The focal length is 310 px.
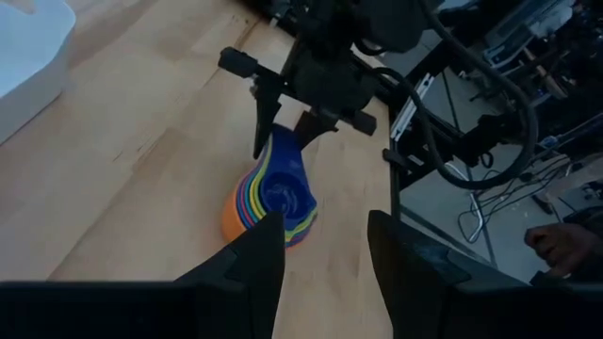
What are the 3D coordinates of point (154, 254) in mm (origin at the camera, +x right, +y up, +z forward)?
(-124, -68, 251)

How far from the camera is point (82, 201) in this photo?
241mm

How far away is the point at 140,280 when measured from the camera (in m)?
0.236

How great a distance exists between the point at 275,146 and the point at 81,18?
274 mm

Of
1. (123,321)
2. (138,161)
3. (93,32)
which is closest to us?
(123,321)

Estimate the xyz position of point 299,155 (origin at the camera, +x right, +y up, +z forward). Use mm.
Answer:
(-5, 18, 320)

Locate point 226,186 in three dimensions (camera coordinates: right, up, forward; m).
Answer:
(-0.084, -0.015, 0.332)

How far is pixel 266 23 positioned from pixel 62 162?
44.5cm

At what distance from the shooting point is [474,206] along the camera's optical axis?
100.76 inches

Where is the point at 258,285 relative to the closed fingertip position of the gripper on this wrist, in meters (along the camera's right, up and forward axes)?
(-0.020, -0.005, -0.044)

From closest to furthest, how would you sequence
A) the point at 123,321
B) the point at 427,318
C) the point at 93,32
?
the point at 123,321 < the point at 427,318 < the point at 93,32

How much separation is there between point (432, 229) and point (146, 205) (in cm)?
211.6

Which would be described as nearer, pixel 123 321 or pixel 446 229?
pixel 123 321

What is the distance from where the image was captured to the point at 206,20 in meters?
0.477

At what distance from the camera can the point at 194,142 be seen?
34.0cm

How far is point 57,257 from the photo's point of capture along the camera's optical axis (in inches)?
8.36

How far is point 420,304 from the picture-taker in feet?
0.231

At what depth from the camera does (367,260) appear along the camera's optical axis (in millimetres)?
390

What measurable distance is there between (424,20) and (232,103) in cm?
25.5

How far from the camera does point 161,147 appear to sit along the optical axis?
0.313 meters

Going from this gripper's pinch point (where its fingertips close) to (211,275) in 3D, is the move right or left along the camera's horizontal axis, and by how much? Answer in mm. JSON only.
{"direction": "left", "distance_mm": 28}

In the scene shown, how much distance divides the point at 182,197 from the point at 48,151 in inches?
4.38

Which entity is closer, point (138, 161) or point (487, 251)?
point (138, 161)

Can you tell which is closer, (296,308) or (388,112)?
(296,308)

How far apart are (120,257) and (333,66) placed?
0.243 metres

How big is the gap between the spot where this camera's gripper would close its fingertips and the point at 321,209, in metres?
0.286

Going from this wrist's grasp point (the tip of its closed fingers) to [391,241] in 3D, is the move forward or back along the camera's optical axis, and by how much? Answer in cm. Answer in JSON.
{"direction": "back", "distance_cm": 2.5}
